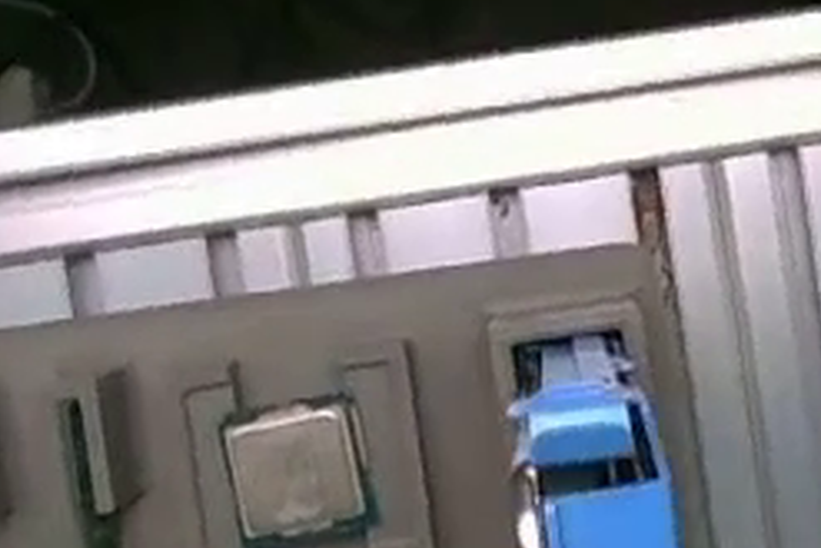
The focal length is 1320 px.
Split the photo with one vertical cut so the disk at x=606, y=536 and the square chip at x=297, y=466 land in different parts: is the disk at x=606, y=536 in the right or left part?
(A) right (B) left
A
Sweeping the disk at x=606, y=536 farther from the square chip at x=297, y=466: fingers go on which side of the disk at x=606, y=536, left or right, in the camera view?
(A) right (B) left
B
